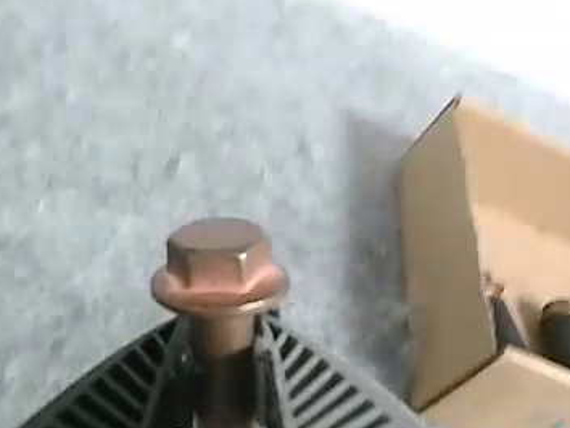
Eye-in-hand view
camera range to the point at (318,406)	0.098m
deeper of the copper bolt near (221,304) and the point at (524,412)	The point at (524,412)
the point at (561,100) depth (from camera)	0.537m
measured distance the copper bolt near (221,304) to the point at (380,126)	0.303m
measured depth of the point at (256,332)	0.118m
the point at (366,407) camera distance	0.096m
